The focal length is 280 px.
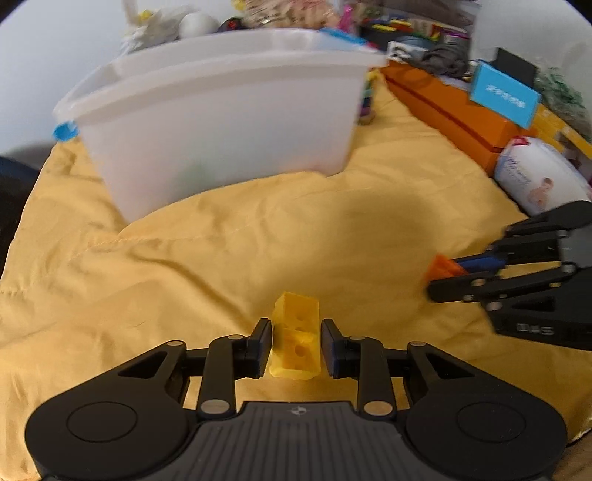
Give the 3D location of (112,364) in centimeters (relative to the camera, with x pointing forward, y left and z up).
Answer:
(14.4, 12.1, -6.7)

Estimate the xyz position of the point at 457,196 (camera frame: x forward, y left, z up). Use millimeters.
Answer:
(263, -180, 74)

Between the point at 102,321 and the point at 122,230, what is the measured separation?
0.272ft

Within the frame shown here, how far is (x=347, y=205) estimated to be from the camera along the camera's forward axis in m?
0.241

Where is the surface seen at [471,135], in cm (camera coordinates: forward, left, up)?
(30.9, -25.5, 18.5)

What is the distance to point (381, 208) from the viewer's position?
24.1 cm

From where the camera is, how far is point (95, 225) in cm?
21.0

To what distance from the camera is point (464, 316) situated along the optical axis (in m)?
0.177

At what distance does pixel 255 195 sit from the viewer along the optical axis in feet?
0.779

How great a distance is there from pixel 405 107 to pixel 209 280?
0.415 m

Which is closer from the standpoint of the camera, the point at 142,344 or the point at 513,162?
the point at 142,344

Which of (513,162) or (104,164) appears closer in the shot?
(104,164)

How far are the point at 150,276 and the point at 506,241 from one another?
25.7cm

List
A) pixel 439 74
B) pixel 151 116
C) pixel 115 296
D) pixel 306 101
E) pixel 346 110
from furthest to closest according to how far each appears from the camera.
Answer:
pixel 439 74
pixel 346 110
pixel 306 101
pixel 115 296
pixel 151 116

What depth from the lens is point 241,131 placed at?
196mm

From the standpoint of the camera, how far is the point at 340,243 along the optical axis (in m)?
0.218

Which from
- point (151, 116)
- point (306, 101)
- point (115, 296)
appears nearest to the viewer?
point (151, 116)

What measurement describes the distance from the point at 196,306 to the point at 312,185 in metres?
0.149

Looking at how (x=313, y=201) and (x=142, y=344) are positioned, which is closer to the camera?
(x=142, y=344)

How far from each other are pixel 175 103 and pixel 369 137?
0.258 m

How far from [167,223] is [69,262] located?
106mm

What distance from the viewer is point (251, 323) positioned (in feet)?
0.574

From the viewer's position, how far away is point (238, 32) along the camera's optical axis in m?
0.231
